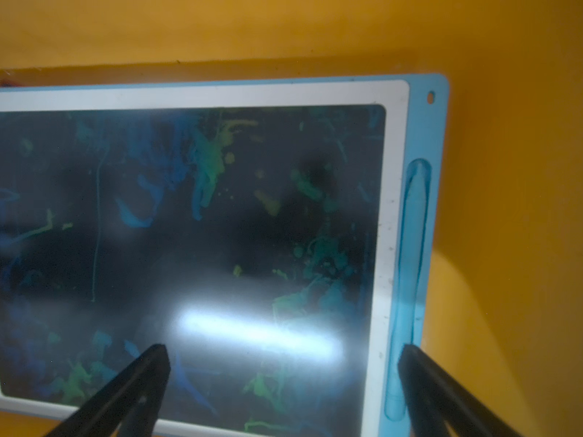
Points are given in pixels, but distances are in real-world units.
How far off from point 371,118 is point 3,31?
0.188 meters

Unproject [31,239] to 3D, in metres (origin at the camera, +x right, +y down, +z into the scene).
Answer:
(-0.144, 0.011, 0.133)

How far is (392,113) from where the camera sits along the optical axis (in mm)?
110

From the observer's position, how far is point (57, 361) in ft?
0.494

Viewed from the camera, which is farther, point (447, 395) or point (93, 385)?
point (93, 385)

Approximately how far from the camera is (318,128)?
0.365 ft

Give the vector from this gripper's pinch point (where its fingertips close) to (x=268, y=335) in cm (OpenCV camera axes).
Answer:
(-1.2, 1.1, 4.3)

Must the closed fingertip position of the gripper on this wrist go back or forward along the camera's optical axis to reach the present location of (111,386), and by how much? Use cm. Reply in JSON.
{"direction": "back", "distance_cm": 2.1}

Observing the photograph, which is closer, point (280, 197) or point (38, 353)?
point (280, 197)

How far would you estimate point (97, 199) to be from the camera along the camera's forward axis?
0.126 m

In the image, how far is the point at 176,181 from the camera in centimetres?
12.1

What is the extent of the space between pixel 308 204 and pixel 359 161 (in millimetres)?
30

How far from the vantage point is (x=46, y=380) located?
0.506ft

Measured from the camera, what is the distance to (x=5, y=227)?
13.3 cm

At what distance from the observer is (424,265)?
0.404 feet

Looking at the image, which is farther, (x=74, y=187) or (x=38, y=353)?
(x=38, y=353)

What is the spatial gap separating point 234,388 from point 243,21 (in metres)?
0.181

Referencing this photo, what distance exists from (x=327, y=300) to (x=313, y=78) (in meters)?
0.101

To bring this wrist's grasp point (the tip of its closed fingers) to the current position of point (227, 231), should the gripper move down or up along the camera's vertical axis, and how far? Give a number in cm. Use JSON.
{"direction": "up", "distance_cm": 4.4}

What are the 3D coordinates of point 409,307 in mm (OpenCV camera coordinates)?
(61, 43, 128)

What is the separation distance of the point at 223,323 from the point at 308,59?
134 millimetres

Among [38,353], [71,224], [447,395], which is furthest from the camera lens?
[38,353]

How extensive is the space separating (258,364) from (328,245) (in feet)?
0.255

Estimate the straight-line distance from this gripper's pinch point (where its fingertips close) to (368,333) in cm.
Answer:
5.6

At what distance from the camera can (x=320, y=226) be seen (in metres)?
0.122

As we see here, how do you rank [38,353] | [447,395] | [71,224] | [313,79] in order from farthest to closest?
[38,353] → [71,224] → [313,79] → [447,395]

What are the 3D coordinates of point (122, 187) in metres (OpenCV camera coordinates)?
(-0.086, -0.015, 0.123)
